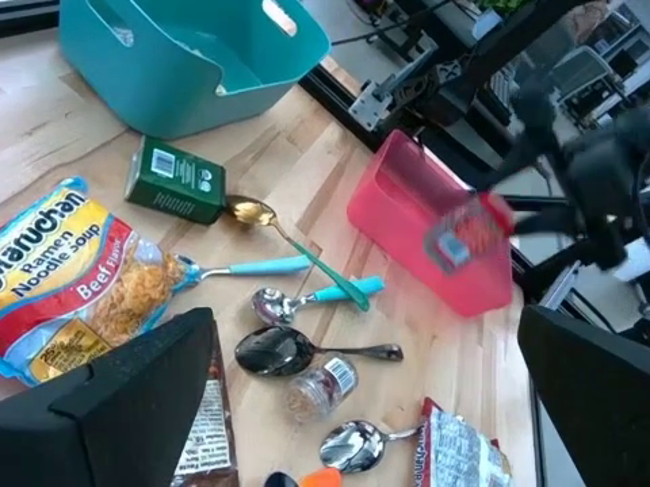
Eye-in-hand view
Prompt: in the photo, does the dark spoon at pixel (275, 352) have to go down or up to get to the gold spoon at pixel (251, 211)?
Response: up

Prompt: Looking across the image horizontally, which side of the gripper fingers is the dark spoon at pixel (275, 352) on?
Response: left

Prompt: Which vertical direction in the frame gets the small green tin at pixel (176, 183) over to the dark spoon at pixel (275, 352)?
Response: down

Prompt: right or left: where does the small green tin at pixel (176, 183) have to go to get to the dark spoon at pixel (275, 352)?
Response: right

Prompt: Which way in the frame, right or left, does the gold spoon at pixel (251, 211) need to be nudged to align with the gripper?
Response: right

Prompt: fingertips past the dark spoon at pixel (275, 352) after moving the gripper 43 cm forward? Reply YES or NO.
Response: YES

